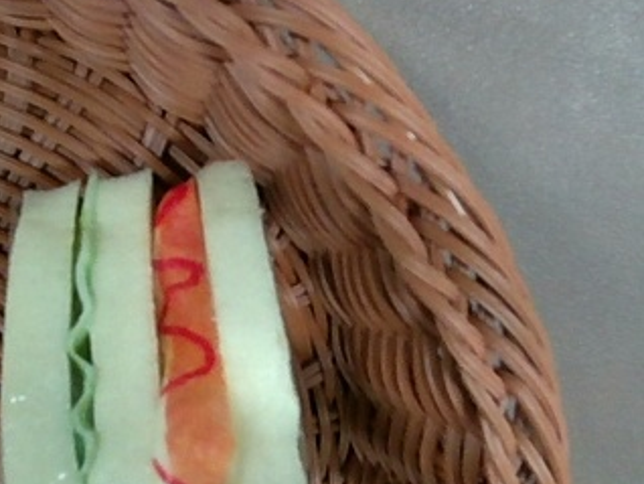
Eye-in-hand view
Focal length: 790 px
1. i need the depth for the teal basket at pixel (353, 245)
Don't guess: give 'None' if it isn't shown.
None
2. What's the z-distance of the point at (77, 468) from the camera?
~4.5 inches
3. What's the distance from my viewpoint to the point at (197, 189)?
~5.6 inches
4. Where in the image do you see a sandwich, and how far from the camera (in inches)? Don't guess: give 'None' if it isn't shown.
(152, 401), 4.7 inches
